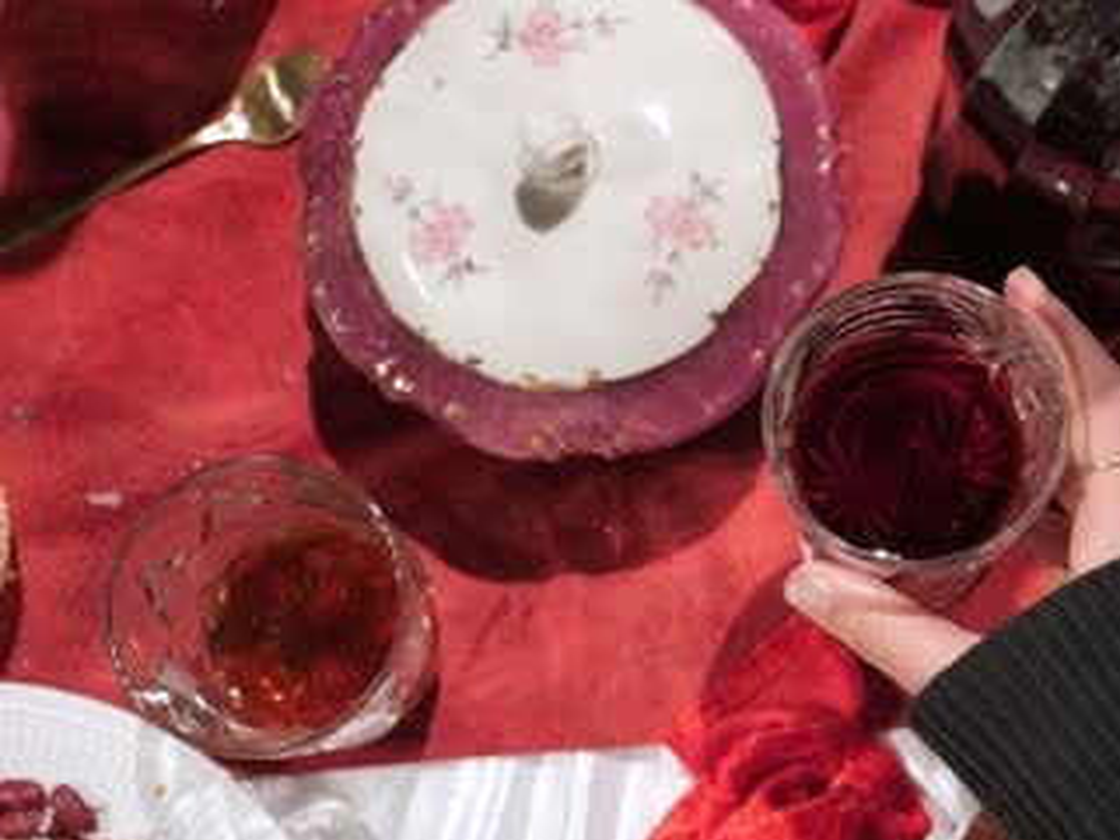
What gripper opening do I need for the glass cup of amber tea at (271, 614)? Around 82 mm.
depth from camera for the glass cup of amber tea at (271, 614) Around 707 mm.
